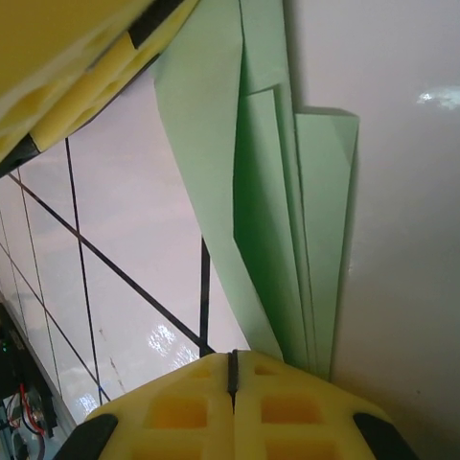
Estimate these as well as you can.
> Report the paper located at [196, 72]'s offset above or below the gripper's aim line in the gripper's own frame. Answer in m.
0.067 m up.
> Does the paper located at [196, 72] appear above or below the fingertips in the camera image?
Above.
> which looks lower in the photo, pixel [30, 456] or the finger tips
Pixel [30, 456].
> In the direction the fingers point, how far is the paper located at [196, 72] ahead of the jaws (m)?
0.028 m.
